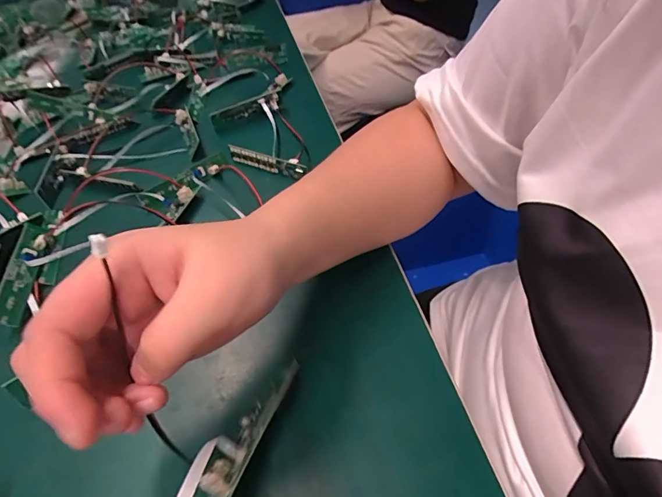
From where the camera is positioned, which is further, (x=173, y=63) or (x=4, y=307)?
(x=173, y=63)

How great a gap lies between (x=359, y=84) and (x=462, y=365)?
754mm

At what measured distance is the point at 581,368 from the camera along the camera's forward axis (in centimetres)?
18.3

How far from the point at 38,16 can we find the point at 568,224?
1.31 m

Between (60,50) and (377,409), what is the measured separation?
31.29 inches

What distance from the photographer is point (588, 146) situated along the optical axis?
197 mm

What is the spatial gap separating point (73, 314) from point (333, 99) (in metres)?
0.96

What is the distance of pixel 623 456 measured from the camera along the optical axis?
158mm

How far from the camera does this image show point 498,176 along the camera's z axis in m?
0.29

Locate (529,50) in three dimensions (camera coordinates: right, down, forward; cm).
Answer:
(11.3, -11.2, 23.5)

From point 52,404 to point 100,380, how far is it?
39 mm

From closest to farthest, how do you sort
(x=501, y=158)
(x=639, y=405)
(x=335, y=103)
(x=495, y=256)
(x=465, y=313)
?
(x=639, y=405) < (x=501, y=158) < (x=465, y=313) < (x=495, y=256) < (x=335, y=103)

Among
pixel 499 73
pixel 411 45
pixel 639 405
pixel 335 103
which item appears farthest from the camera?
pixel 335 103

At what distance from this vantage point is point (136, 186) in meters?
0.38

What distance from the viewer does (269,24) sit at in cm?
79.8

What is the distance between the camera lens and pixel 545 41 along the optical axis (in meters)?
0.23

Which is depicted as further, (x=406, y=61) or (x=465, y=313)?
(x=406, y=61)

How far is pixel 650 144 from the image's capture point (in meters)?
0.17

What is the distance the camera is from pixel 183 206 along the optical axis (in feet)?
1.15

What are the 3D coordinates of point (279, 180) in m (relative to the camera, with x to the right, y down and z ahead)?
(-0.048, -0.063, 0.383)

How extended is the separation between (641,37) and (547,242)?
9.3 cm

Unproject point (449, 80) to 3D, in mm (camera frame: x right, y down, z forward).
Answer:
(84, -118, 290)

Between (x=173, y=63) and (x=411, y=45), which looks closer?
(x=173, y=63)
